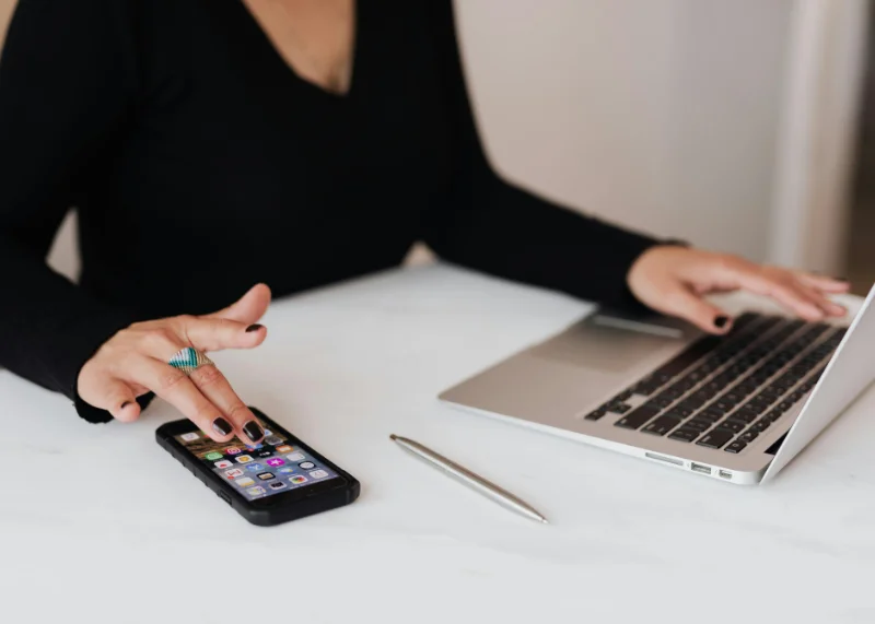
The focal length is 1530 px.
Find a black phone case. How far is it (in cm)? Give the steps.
Location: (276, 508)
Endpoints: (158, 443), (352, 502)
Size in pixels = sqrt((352 - 158)^2 + (502 - 443)^2) = 203 px
Actual size ≈ 12.7 cm
Distance from the camera = focal length * actual size / size in pixels = 1530 * 12.7 / 203 = 95.7 cm
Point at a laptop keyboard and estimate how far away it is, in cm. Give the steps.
Location: (727, 383)
Endpoints: (587, 420), (846, 330)
Size in pixels = sqrt((846 - 587)^2 + (420 - 330)^2) = 274 px
Actual size ≈ 20.1 cm
Distance from the camera = focal length * actual size / size in pixels = 1530 * 20.1 / 274 = 112.2 cm
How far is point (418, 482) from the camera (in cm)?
99.8
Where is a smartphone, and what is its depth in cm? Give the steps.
Location: (260, 471)
Endpoints: (158, 440), (354, 499)
Size in pixels = sqrt((354 - 158)^2 + (499 - 440)^2) = 205 px
Actual size ≈ 13.2 cm
Distance from the camera = focal length * actual size / size in pixels = 1530 * 13.2 / 205 = 98.5 cm
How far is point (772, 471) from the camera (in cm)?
97.8
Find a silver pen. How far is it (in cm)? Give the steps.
Location: (469, 479)
Endpoints: (391, 435), (547, 522)
Size in pixels = sqrt((547 - 391)^2 + (522 - 435)^2) = 179 px
Actual size ≈ 11.6 cm
Distance from the camera = focal length * actual size / size in pixels = 1530 * 11.6 / 179 = 99.2 cm
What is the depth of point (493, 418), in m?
1.086
